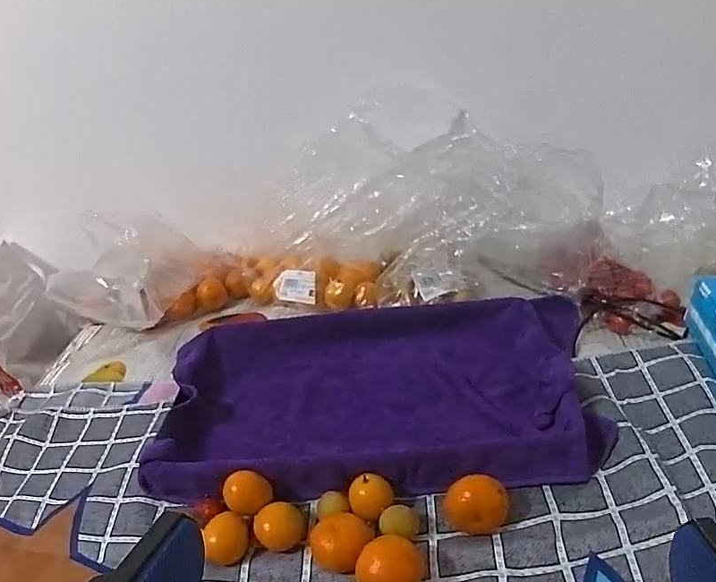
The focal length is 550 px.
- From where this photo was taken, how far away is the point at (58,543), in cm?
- approximately 36.1 cm
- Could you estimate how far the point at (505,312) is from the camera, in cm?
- approximately 52.5 cm
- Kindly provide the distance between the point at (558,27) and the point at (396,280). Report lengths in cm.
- approximately 35.2 cm
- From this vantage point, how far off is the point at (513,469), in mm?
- approximately 358 mm
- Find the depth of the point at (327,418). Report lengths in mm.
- approximately 457 mm
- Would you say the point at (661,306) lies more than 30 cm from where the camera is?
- yes
